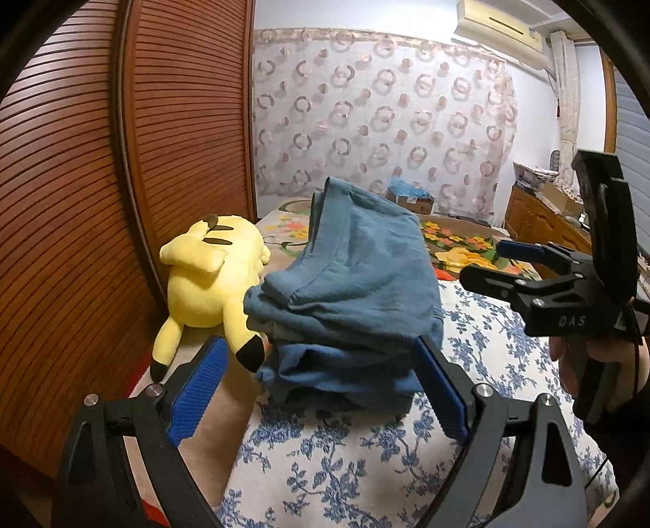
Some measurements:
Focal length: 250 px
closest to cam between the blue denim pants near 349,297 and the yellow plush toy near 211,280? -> The blue denim pants.
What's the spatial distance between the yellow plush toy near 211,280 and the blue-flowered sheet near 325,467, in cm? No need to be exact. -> Around 46 cm.
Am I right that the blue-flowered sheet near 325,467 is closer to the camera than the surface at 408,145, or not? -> Yes.
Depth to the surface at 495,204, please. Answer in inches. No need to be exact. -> Around 77 in.
